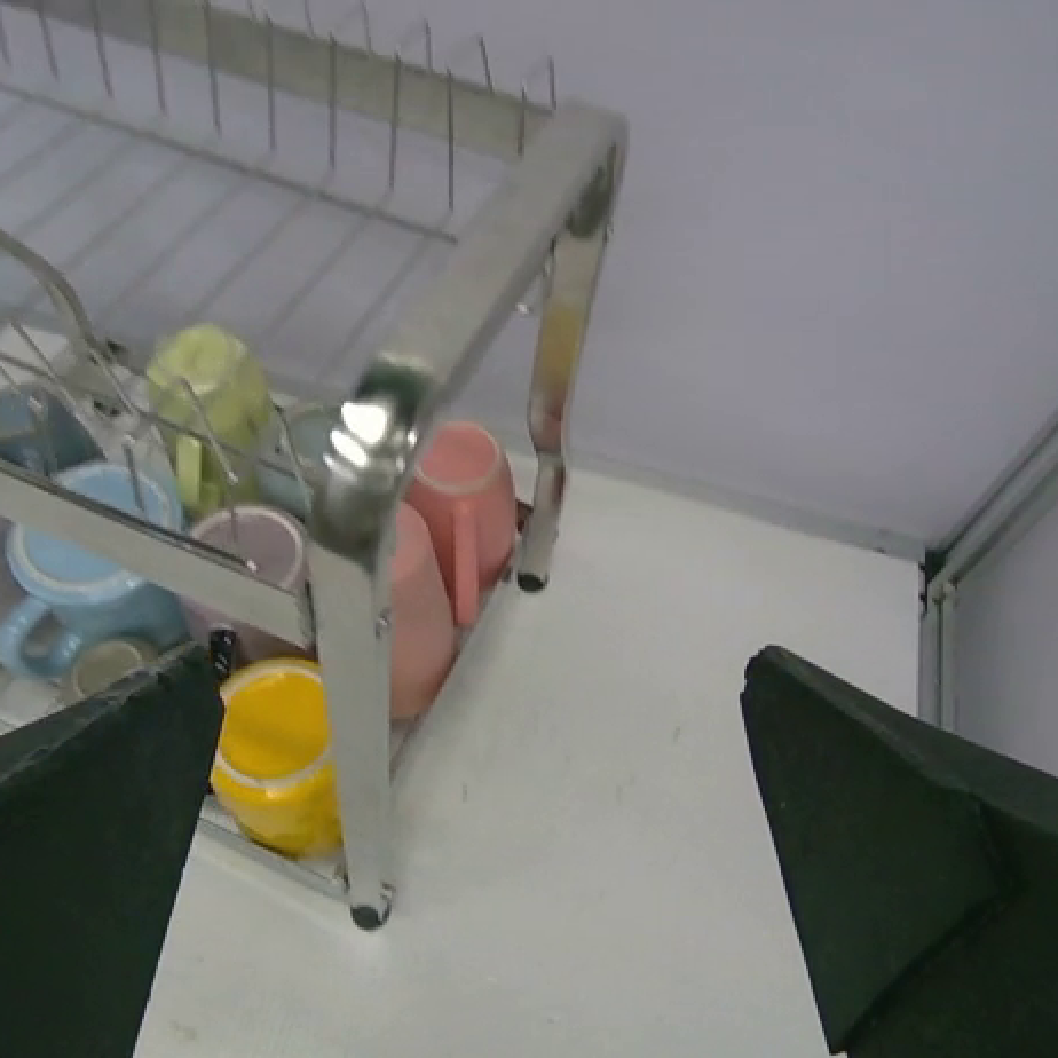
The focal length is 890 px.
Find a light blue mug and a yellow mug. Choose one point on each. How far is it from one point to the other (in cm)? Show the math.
Light blue mug: pixel (99, 601), depth ≈ 50.2 cm
Yellow mug: pixel (271, 766), depth ≈ 44.6 cm
Gap across the image ≈ 13.7 cm
Depth gap = 50.2 − 44.6 = 5.6 cm
Total distance = √(gap across the image² + depth gap²) = √(13.7² + 5.6²) = 14.8 cm
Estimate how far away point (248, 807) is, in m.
0.444
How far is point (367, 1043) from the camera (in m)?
0.496
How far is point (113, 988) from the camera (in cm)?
10.6
